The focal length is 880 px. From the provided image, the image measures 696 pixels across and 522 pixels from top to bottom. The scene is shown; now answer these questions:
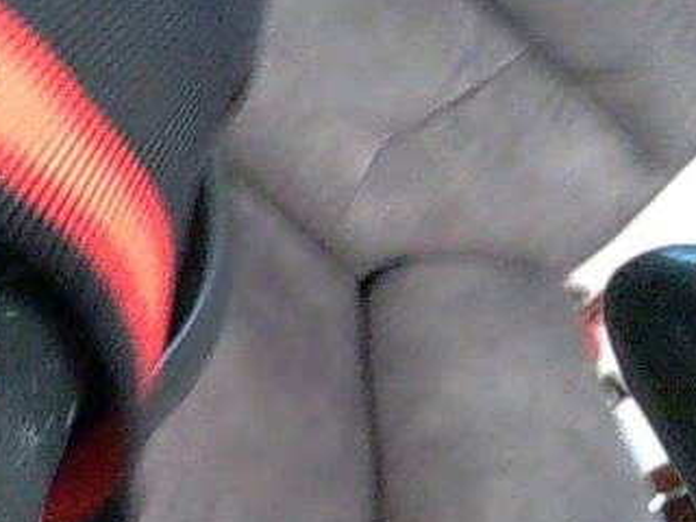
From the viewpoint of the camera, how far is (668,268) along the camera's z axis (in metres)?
0.103

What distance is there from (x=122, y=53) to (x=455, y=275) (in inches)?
35.93

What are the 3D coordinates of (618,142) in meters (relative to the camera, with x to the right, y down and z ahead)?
(0.294, -0.128, 1.053)

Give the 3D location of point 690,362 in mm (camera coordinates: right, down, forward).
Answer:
(33, 10, 91)

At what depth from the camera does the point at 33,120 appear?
79mm

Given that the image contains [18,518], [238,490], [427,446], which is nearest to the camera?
[18,518]

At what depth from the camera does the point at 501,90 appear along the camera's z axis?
99.4 centimetres

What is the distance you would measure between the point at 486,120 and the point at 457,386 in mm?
305

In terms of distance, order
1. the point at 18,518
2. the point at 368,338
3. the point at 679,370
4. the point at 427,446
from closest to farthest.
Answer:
the point at 18,518 → the point at 679,370 → the point at 427,446 → the point at 368,338

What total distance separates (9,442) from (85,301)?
18mm

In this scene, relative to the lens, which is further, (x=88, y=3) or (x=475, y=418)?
(x=475, y=418)

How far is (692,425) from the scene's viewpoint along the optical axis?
0.091 metres

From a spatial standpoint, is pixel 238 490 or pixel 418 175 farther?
pixel 418 175

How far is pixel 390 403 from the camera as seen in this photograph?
0.850 meters

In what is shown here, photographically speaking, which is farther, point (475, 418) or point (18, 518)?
point (475, 418)

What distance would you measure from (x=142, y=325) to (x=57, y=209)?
15 mm

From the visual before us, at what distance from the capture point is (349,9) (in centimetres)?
92.5

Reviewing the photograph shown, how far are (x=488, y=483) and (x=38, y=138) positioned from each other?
0.712 m

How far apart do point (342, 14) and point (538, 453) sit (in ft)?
1.535

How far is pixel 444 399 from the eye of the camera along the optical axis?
83.6 cm

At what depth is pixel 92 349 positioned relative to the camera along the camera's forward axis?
0.084 m

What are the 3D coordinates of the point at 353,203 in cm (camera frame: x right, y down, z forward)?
(0.3, -6.0, 97.3)

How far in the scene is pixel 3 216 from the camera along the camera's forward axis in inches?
2.97
